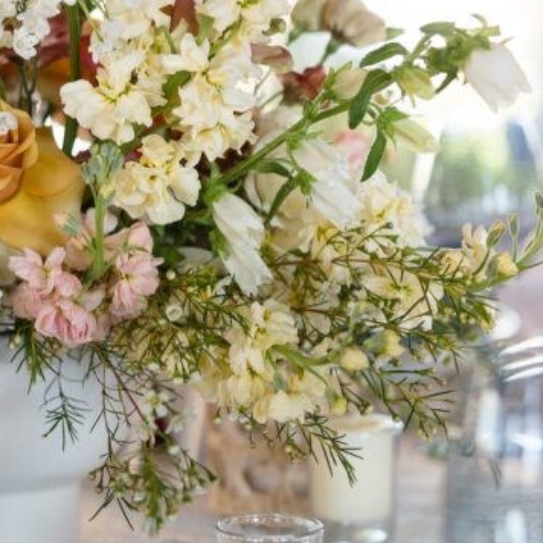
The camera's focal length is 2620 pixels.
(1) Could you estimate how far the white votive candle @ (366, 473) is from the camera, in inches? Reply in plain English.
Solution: From where the picture was taken, the white votive candle @ (366, 473) is about 48.6 in away.
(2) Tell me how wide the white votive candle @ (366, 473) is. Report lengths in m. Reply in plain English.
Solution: A gripper closing on the white votive candle @ (366, 473) needs an opening of about 0.039 m.
